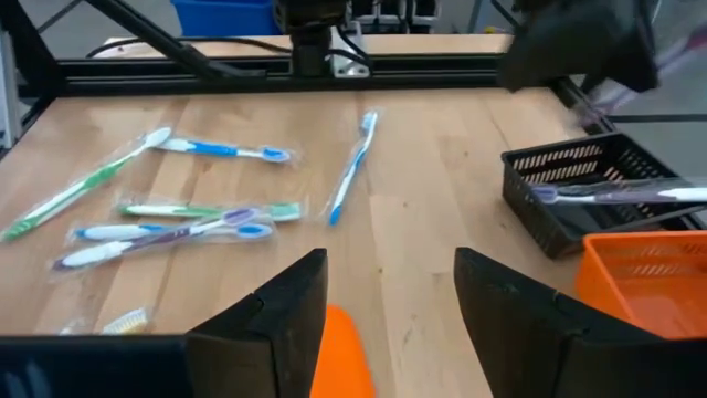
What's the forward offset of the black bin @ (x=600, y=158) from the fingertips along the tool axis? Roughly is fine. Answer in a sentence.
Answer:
Projected onto the approach axis, the distance from the fingertips to the black bin comes to 289 millimetres.
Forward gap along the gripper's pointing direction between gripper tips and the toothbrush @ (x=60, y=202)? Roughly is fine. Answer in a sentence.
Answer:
The fingertips would come level with the toothbrush @ (x=60, y=202) after a forward move of 236 millimetres.
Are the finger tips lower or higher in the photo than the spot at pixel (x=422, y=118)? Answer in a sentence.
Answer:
In the photo, the finger tips appear lower than the spot at pixel (x=422, y=118).
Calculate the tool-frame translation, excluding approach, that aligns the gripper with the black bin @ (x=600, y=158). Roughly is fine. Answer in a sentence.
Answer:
To center the black bin @ (x=600, y=158) on the tool axis, the gripper moves 261 millimetres to the right and 39 millimetres down.
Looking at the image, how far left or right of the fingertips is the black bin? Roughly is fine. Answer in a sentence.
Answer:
Measured sideways from the fingers, the position of the black bin is 261 millimetres to the right.
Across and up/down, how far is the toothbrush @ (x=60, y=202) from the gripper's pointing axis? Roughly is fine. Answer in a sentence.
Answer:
The in-plane displacement from the gripper axis to the toothbrush @ (x=60, y=202) amounts to 309 millimetres to the left and 72 millimetres down.
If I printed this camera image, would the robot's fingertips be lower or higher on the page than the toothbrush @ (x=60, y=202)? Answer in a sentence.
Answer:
The robot's fingertips are lower in the camera image.
